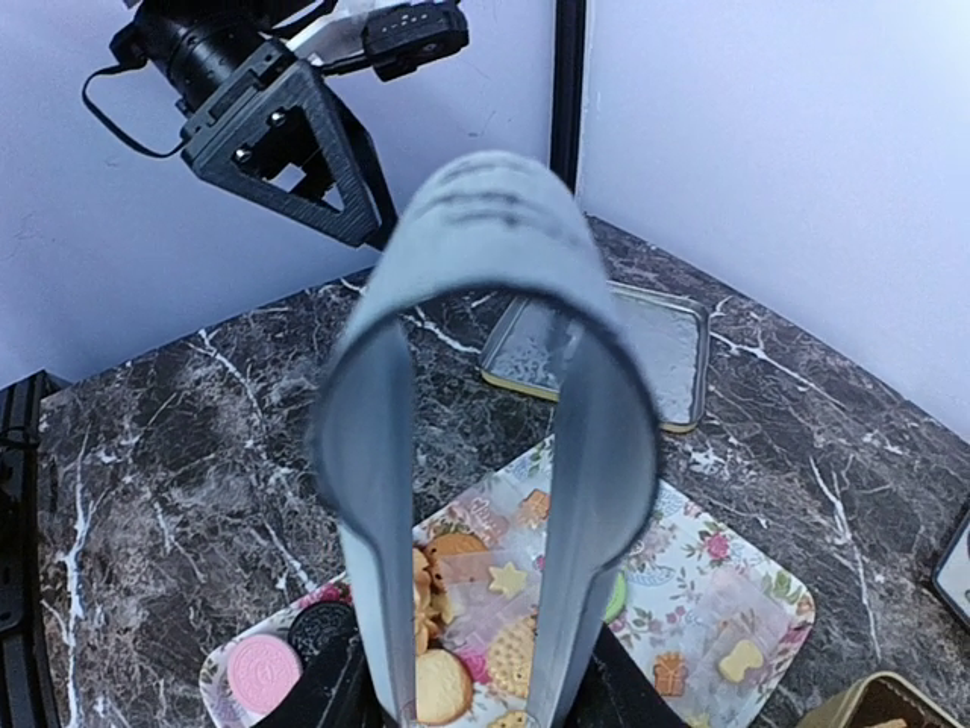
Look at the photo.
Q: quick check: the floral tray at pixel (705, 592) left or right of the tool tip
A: right
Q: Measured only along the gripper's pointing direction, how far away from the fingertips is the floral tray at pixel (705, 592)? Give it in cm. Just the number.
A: 11.9
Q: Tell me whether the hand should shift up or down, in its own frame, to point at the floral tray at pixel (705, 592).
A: down
